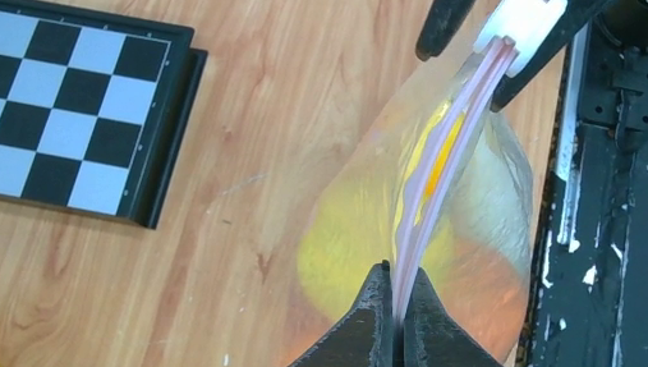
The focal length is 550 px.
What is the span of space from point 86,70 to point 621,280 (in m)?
0.44

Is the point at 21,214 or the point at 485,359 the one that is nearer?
the point at 485,359

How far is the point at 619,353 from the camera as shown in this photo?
14.99 inches

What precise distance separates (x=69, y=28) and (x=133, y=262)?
0.19 m

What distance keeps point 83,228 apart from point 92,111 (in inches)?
3.59

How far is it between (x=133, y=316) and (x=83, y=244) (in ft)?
0.23

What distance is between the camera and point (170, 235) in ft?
1.48

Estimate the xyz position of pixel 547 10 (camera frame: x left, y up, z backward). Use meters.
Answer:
(-0.047, 0.036, -0.112)

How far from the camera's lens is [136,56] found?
45.6 cm

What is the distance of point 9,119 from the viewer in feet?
1.48

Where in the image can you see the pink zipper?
(451, 142)

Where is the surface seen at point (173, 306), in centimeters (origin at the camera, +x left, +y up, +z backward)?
(11.2, -9.4, -43.5)

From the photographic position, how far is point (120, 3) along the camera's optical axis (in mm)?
517

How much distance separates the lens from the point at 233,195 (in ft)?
1.49

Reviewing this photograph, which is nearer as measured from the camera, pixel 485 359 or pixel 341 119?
pixel 485 359

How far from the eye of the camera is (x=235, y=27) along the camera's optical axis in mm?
498

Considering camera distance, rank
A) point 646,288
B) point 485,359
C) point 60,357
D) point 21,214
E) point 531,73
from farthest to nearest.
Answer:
point 21,214, point 60,357, point 646,288, point 531,73, point 485,359

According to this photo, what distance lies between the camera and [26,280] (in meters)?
0.45
